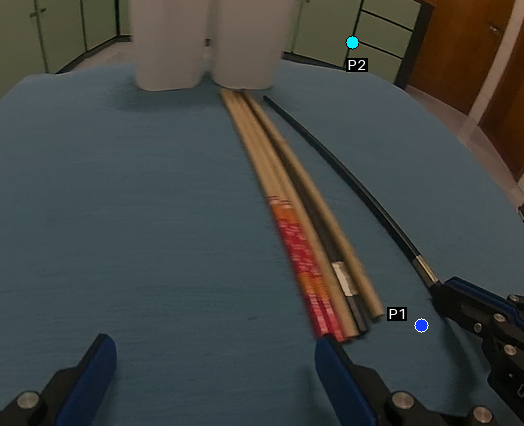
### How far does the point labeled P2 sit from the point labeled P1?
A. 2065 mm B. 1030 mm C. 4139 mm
A

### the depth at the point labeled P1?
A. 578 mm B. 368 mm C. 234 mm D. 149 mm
D

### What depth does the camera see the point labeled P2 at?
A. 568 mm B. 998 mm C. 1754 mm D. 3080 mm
C

